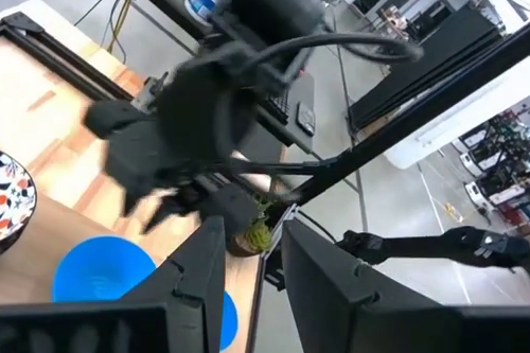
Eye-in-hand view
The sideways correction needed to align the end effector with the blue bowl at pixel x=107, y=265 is 15.2cm left.
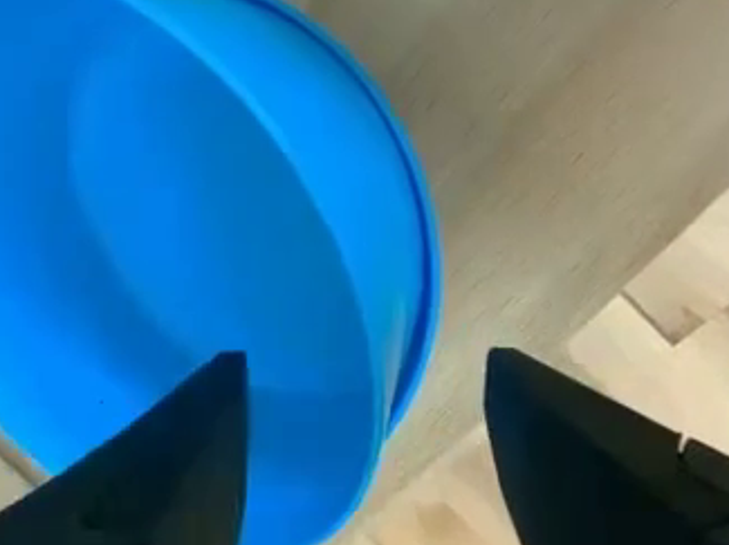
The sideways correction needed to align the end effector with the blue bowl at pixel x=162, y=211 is 4.8cm left.
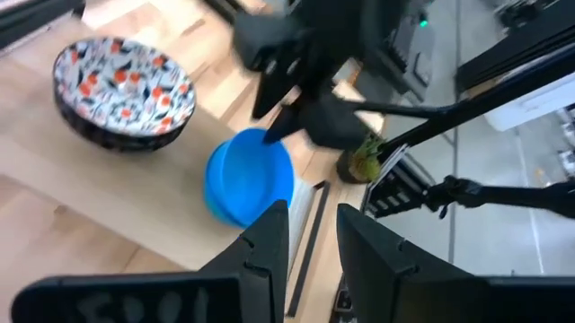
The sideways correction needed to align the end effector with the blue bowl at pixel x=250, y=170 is 6.4cm left.
